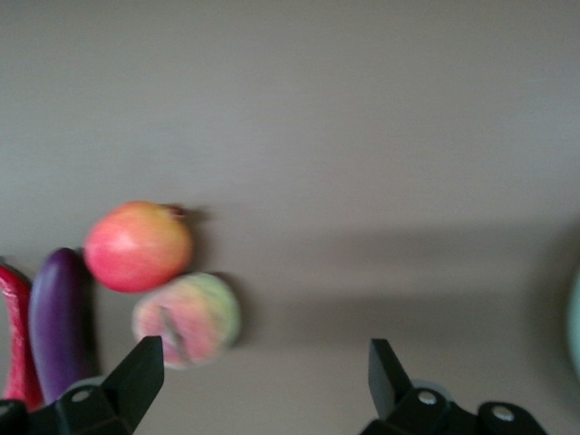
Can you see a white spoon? no
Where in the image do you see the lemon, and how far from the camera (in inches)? not in frame
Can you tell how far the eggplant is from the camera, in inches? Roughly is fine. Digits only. 12
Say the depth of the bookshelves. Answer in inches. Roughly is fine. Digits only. not in frame
